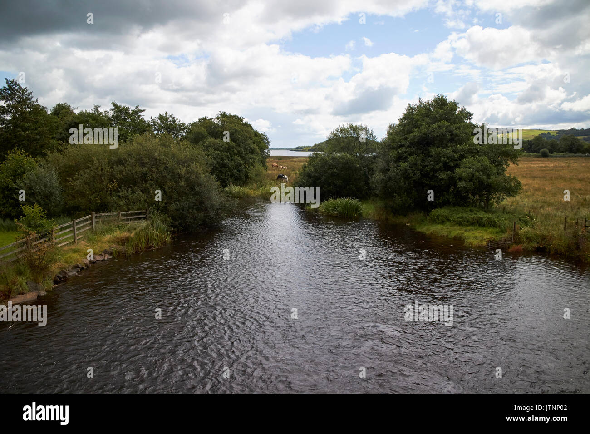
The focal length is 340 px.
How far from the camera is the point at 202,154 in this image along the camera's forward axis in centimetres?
3822

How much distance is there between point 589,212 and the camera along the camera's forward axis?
2564 cm

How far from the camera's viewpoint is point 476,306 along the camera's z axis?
14.9m

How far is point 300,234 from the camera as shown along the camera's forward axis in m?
30.2

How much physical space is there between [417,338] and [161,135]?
30.6 m

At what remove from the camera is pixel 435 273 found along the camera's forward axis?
1950 centimetres

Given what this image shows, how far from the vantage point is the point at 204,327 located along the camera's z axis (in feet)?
43.0

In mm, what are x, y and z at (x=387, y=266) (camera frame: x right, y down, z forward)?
(5609, 3004, 20844)

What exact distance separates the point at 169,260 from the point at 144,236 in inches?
159

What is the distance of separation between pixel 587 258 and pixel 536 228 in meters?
3.72

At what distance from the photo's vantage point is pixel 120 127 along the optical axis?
49.7m

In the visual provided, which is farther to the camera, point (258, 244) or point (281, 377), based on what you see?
point (258, 244)

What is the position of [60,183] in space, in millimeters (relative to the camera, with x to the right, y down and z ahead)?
(-19201, -2732, 28250)

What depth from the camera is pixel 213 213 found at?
3098cm

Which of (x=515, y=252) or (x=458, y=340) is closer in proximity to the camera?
(x=458, y=340)

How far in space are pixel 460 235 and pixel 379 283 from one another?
12.5 meters

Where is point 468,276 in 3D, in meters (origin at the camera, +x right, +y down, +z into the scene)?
(9.45, 3.22, 18.77)

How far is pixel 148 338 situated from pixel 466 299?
44.0 ft

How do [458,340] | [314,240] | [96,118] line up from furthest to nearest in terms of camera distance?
[96,118] → [314,240] → [458,340]

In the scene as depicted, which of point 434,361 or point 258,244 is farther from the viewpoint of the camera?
point 258,244

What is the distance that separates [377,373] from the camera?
1030cm

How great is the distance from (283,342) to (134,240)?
52.8ft

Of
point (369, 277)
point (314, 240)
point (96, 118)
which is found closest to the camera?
point (369, 277)
